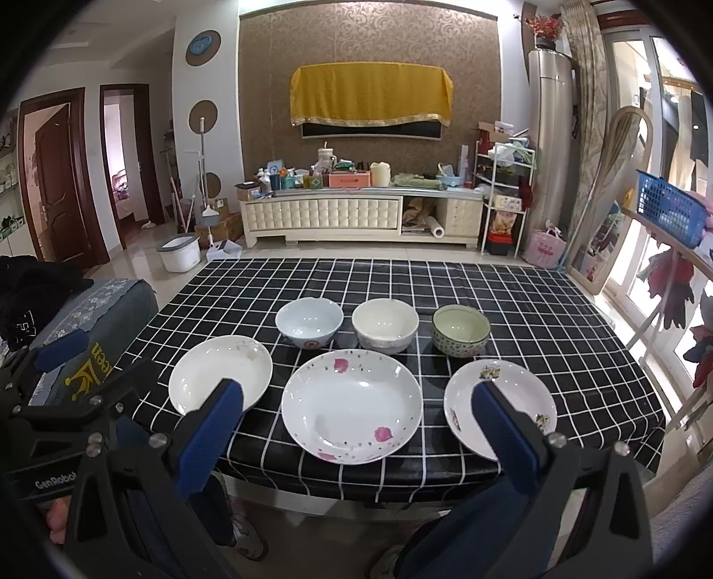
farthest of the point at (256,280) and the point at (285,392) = point at (256,280)
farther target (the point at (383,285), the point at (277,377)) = point at (383,285)
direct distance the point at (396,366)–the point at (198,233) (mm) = 2009
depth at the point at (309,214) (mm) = 1727
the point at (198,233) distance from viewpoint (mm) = 1791
